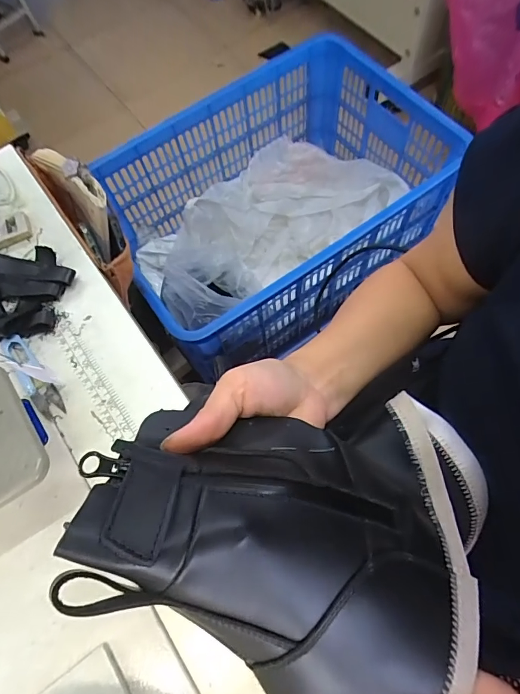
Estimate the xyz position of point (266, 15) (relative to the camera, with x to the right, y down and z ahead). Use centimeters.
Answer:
(2.7, -128.9, 159.3)

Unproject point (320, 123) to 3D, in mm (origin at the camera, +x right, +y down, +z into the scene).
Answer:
(138, -512, 939)

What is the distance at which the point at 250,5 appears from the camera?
4.944 ft

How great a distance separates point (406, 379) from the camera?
1.427 ft

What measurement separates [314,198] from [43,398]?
0.755 m

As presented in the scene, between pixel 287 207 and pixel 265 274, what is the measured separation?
6.67 inches

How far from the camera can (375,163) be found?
88.4 cm

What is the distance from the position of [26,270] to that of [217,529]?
15.16 inches

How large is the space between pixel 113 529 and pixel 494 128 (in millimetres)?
312

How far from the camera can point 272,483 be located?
19.1 centimetres

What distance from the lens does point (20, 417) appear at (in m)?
0.290

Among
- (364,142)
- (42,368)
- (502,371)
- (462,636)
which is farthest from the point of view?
(364,142)

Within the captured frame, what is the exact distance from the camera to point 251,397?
230 millimetres

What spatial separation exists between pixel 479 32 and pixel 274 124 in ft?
1.588

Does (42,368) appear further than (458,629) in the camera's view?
Yes

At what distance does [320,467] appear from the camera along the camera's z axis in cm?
21.0

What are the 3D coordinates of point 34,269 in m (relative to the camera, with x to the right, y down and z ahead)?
(-0.238, -0.082, 0.432)

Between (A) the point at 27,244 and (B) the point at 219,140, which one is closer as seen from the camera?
(A) the point at 27,244

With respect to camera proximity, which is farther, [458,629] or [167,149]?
[167,149]

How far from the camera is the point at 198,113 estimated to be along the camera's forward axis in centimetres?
76.2

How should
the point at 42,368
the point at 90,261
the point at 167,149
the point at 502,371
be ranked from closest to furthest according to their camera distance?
1. the point at 502,371
2. the point at 42,368
3. the point at 90,261
4. the point at 167,149

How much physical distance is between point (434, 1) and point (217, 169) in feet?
2.864

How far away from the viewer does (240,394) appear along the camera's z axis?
0.750 ft
